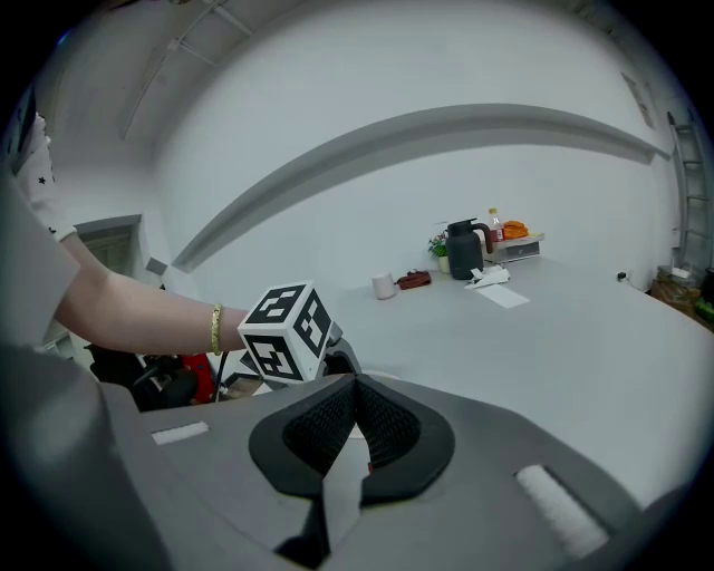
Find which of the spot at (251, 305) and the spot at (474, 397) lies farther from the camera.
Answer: The spot at (251, 305)
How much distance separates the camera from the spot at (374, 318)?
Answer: 51.0 cm
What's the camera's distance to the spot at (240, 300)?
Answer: 116.7 cm
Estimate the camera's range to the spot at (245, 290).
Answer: 111.9 cm
